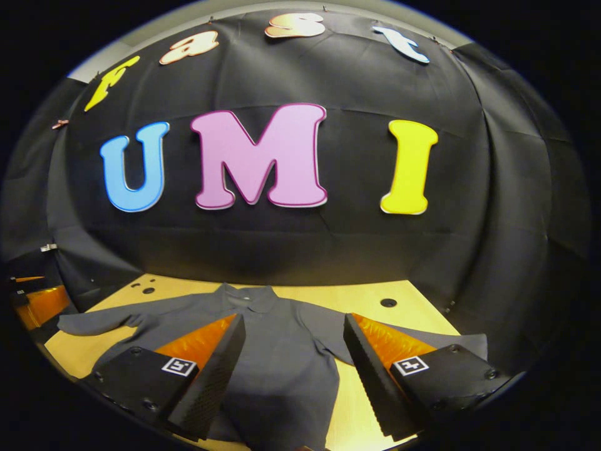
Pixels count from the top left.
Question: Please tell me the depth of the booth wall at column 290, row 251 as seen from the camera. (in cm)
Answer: The distance between the lens and the booth wall at column 290, row 251 is 62.2cm.

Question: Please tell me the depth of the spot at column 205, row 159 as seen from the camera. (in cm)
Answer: The distance between the lens and the spot at column 205, row 159 is 48.4cm.

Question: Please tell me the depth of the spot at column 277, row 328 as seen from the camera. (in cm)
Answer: The distance between the lens and the spot at column 277, row 328 is 40.6cm.

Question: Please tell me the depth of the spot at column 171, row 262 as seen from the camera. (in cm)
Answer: The distance between the lens and the spot at column 171, row 262 is 61.4cm.

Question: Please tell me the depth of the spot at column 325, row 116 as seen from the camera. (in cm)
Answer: The distance between the lens and the spot at column 325, row 116 is 45.3cm.

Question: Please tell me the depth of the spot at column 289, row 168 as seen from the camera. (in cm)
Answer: The distance between the lens and the spot at column 289, row 168 is 50.3cm.

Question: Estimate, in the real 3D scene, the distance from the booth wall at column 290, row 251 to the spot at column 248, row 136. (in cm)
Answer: The real-world distance between the booth wall at column 290, row 251 and the spot at column 248, row 136 is approximately 40.4cm.

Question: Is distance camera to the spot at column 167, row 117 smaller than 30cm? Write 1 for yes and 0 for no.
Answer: 0

